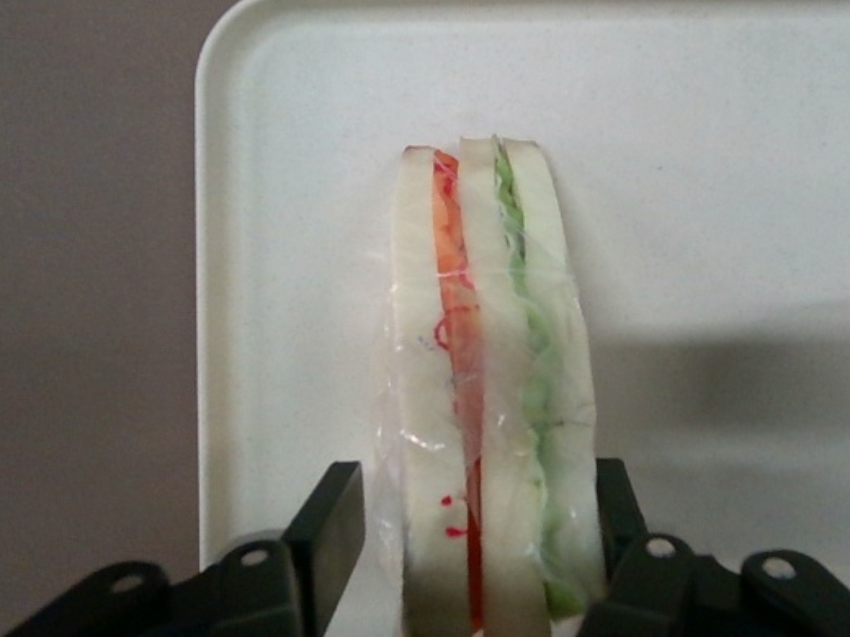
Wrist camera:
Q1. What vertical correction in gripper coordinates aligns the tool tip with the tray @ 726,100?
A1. Up by 3.7 inches

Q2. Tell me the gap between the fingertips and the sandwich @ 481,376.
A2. About 1.3 inches

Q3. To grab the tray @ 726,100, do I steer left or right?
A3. Right

